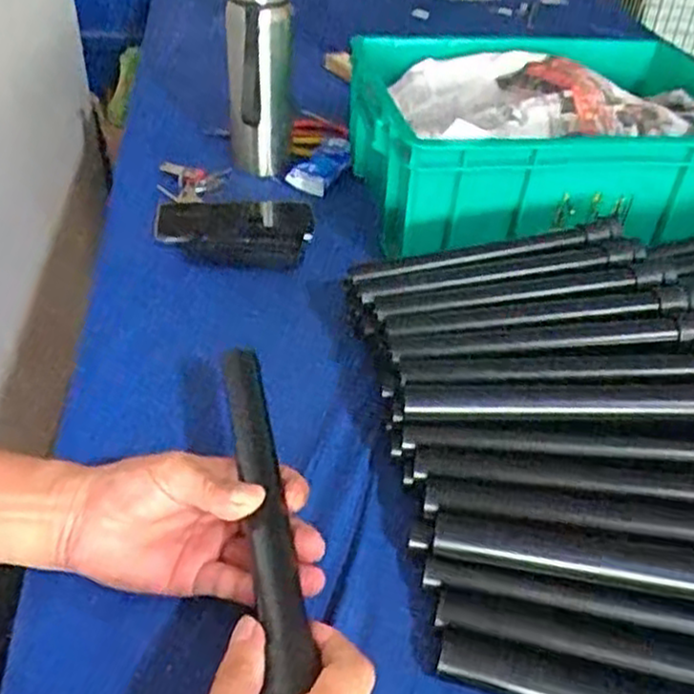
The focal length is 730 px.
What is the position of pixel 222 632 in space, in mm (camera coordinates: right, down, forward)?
(-68, 158, 407)

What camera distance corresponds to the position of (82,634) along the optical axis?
41.8 cm

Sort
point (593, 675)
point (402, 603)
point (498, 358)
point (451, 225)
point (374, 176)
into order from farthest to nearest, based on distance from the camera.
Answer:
1. point (374, 176)
2. point (451, 225)
3. point (498, 358)
4. point (402, 603)
5. point (593, 675)

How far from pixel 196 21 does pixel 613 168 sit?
1038 mm

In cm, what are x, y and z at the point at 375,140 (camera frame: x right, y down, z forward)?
(2.8, -20.0, 70.3)

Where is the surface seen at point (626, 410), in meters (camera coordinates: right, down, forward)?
(0.189, 0.043, 0.485)

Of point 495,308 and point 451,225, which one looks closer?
point 495,308

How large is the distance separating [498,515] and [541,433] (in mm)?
74

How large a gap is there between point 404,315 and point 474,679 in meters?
0.271

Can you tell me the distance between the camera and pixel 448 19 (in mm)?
1633

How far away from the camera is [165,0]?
4.893 ft

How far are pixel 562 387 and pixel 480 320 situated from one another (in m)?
0.087

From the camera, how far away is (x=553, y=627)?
1.347ft

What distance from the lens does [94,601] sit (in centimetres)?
42.6

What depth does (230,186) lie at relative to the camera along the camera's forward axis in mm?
848

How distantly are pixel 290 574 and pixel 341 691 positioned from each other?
8.8 cm

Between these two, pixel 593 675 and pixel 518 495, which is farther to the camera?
pixel 518 495

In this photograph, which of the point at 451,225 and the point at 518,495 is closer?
the point at 518,495

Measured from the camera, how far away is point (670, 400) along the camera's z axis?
1.584 feet

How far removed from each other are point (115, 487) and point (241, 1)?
1.742ft

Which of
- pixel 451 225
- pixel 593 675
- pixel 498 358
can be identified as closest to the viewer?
pixel 593 675

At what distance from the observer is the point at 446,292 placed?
1.899ft

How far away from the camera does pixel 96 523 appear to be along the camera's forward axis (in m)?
0.418
